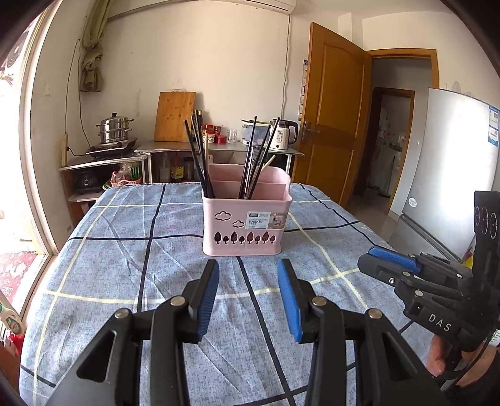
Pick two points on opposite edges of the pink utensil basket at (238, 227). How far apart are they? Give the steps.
Real span ≈ 13.8 cm
Edges: (203, 210), (288, 210)
Span in the image = 288 − 203 = 85 px
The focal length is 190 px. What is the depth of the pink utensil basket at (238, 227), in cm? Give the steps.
Depth = focal length × real span / span in the image = 190 × 13.8 / 85 = 30.8 cm
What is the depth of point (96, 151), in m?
0.936
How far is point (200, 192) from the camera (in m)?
0.565
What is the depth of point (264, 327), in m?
0.216
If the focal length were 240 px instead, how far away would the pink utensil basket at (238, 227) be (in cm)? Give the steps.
Depth = focal length × real span / span in the image = 240 × 13.8 / 85 = 39.0 cm
